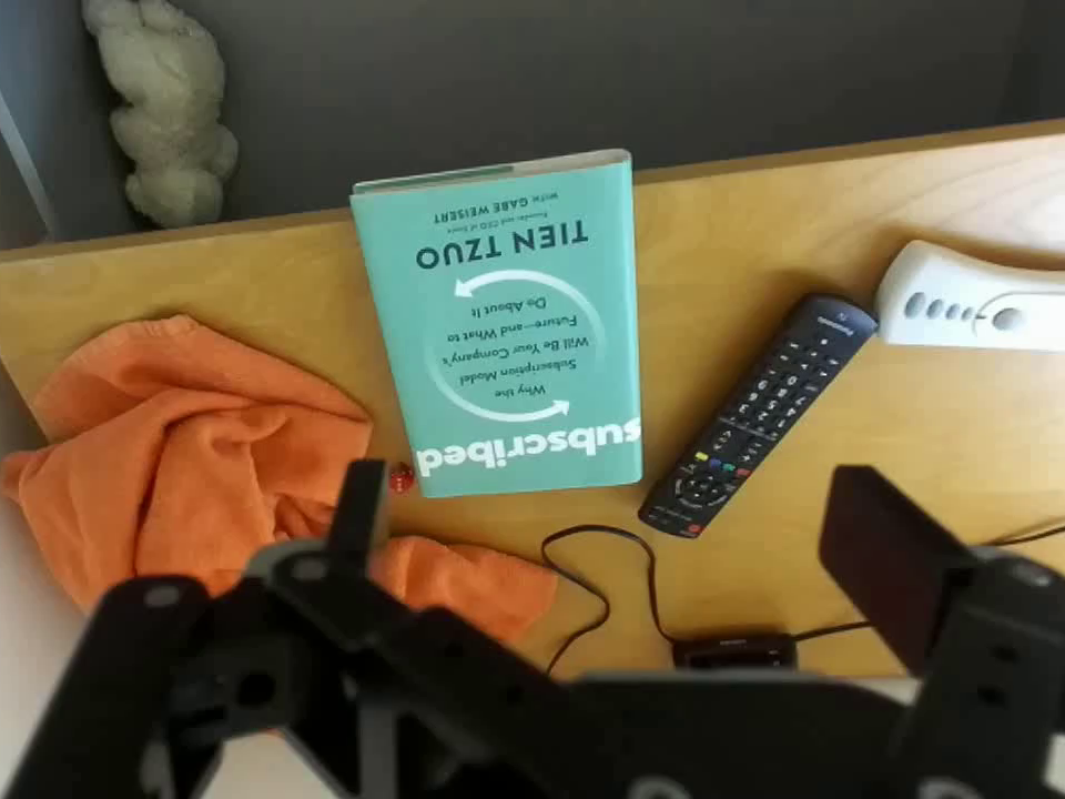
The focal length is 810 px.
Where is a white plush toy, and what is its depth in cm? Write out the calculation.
Location: (168, 111)
Opposite edges: (108, 120), (224, 93)
Size in pixels = √((224 - 108)² + (120 - 93)²) = 119 px
Real size ≈ 9.6 cm
Depth = focal length · real size / size in pixels = 810 · 9.6 / 119 = 65.3 cm
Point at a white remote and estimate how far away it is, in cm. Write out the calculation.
Location: (989, 300)
Opposite edges: (996, 350), (1000, 266)
Size in pixels = √((1000 - 996)² + (350 - 266)²) = 84 px
Real size ≈ 5.1 cm
Depth = focal length · real size / size in pixels = 810 · 5.1 / 84 = 49.2 cm
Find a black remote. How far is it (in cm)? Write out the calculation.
Location: (756, 415)
Opposite edges: (730, 395), (781, 440)
Size in pixels = √((781 - 730)² + (440 - 395)²) = 68 px
Real size ≈ 4.6 cm
Depth = focal length · real size / size in pixels = 810 · 4.6 / 68 = 54.8 cm
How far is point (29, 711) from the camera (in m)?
0.692
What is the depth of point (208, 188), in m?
0.683
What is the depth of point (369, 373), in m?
0.568
